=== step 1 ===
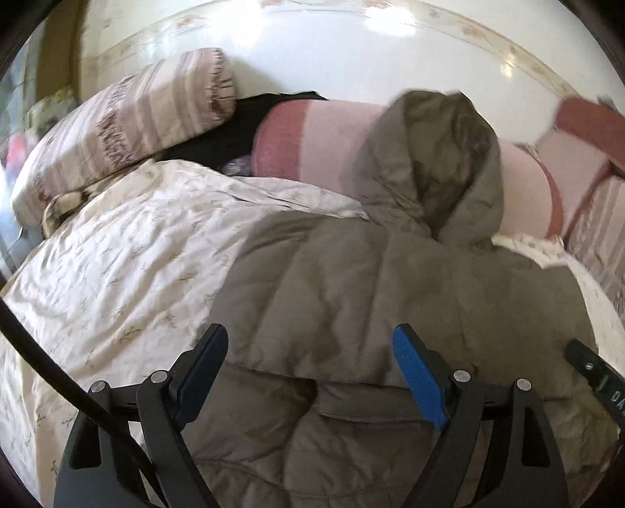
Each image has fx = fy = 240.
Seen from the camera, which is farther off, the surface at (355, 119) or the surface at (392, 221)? The surface at (355, 119)
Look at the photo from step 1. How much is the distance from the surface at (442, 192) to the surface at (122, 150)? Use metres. 0.641 m
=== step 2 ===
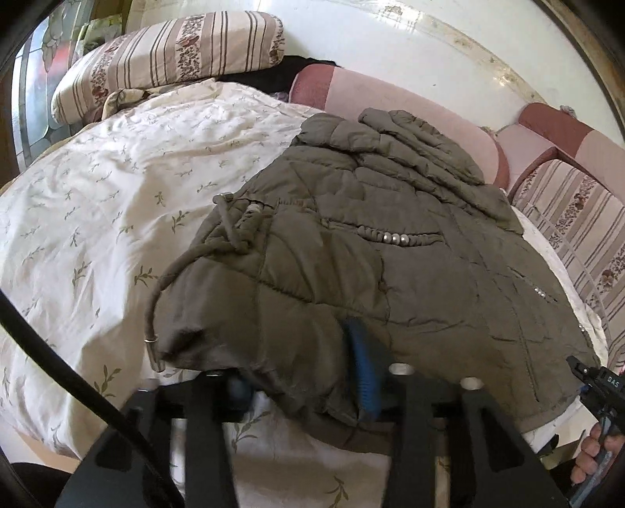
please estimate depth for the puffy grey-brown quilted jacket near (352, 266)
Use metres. 0.159 m
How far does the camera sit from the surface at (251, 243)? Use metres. 0.140 m
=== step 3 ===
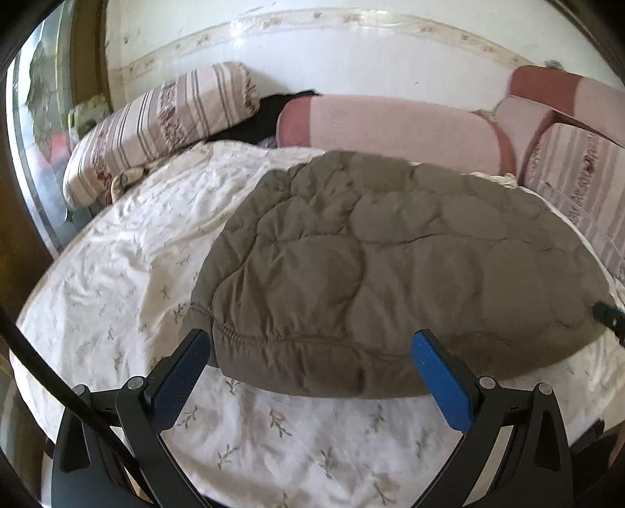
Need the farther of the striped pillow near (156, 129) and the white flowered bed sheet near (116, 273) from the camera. The striped pillow
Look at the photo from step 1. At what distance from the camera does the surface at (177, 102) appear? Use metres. 0.342 m
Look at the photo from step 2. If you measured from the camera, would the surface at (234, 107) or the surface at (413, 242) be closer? The surface at (413, 242)
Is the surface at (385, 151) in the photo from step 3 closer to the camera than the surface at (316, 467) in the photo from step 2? No
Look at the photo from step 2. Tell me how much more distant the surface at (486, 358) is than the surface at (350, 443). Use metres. 0.029 m
